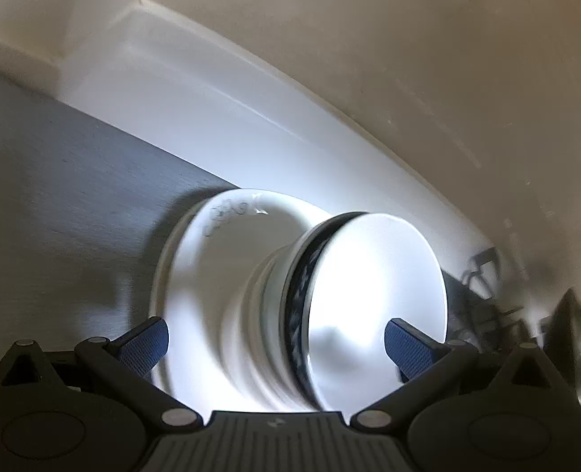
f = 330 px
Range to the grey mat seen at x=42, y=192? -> 16.2 cm.
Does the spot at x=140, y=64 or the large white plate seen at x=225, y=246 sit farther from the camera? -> It would be the spot at x=140, y=64.
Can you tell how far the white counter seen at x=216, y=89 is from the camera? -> The depth is 30.7 cm.
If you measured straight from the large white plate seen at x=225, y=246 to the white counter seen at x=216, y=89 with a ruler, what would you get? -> Roughly 18.1 cm in a straight line.
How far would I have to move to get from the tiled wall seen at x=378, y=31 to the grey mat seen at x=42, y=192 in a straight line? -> It comes to 38.1 cm.
